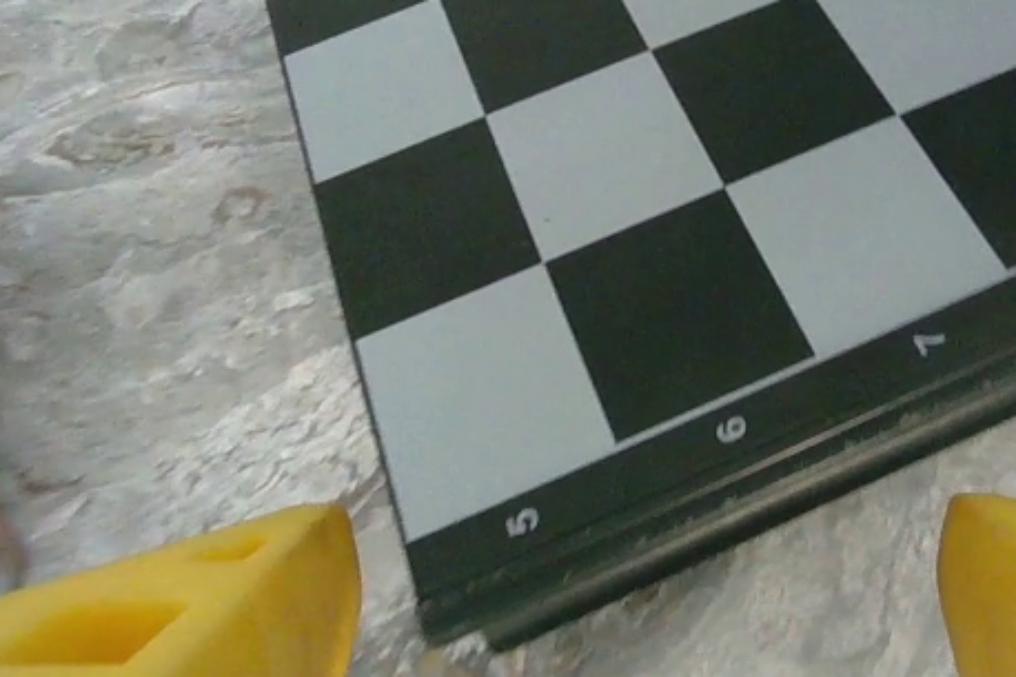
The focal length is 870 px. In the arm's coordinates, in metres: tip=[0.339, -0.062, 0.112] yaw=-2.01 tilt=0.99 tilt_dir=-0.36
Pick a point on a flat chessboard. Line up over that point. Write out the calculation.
Flat chessboard: at (659, 61)
Where the gripper would land: (708, 635)
Offset right in the image ≈ -0.002 m
Offset up in the image ≈ 0.113 m
Image right, in the arm's axes = (cos(yaw), sin(yaw)) = (cos(-2.01), sin(-2.01)) = (-0.425, -0.905)
Image up, in the arm's axes = (-sin(yaw), cos(yaw)) = (0.905, -0.425)
Move = offset right × image right + offset up × image up = -0.002 × (-0.425, -0.905) + 0.113 × (0.905, -0.425) = (0.103, -0.046) m
New position = tip + move = (0.339, -0.062) + (0.103, -0.046) = (0.442, -0.108) m
Length of the move = √(0.103² + (-0.046)²) = 0.113 m
Already lined up (within 0.02 m)? 0.113 ≥ 0.02, so no
